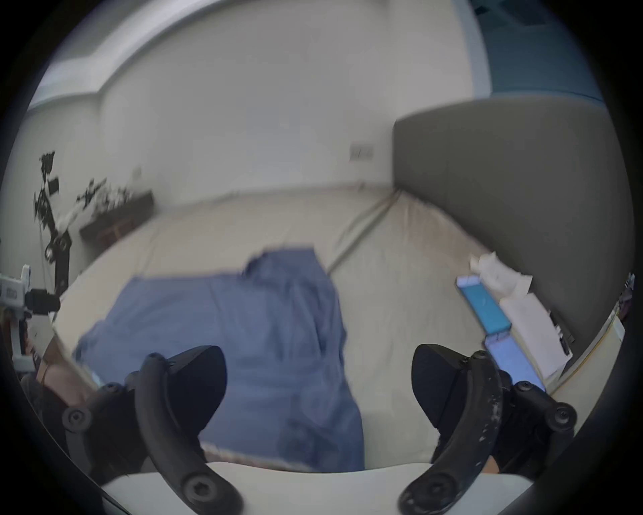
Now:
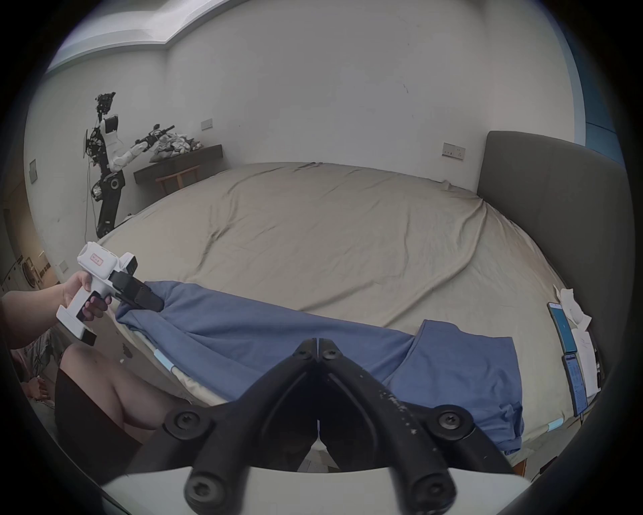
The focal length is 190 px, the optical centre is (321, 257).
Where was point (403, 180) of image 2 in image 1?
[310, 193]
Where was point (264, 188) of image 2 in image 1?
[179, 230]
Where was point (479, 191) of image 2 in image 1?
[395, 183]
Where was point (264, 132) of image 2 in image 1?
[185, 172]
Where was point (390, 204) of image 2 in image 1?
[282, 222]
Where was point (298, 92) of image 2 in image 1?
[209, 129]
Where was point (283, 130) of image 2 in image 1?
[201, 167]
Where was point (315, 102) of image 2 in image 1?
[225, 135]
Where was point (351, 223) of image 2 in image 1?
[234, 250]
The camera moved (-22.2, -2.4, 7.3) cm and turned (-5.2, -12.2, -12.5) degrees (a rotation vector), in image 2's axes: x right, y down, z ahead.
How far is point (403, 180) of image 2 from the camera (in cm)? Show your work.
Same point in image 1: (310, 193)
Lens distortion: too large to triangulate
Estimated depth ~ 102.7 cm
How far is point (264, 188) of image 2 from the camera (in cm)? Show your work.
Same point in image 1: (179, 230)
Lens distortion: too large to triangulate
Estimated depth ~ 83.3 cm
